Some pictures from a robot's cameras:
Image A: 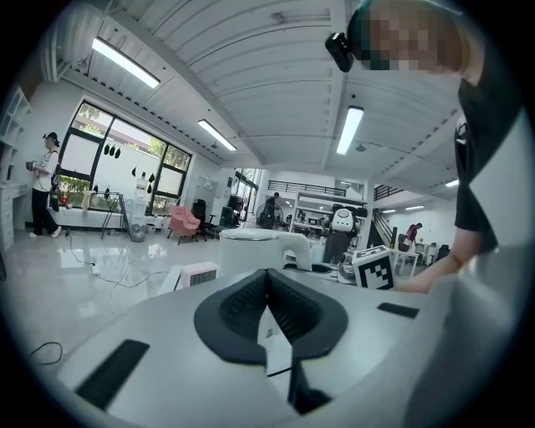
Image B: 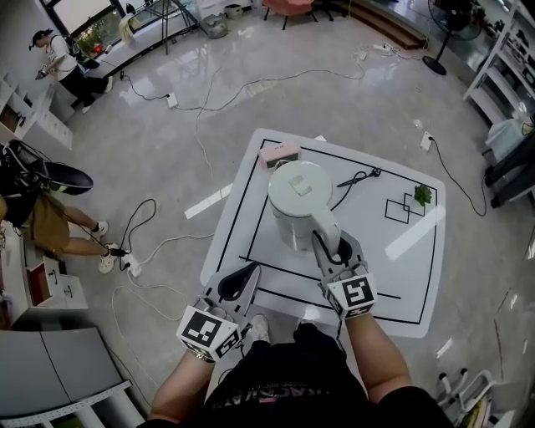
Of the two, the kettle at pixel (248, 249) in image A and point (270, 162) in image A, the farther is point (270, 162) in image A.
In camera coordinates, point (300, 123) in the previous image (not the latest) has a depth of two hundred six centimetres.
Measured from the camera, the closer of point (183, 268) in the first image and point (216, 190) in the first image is point (183, 268) in the first image.
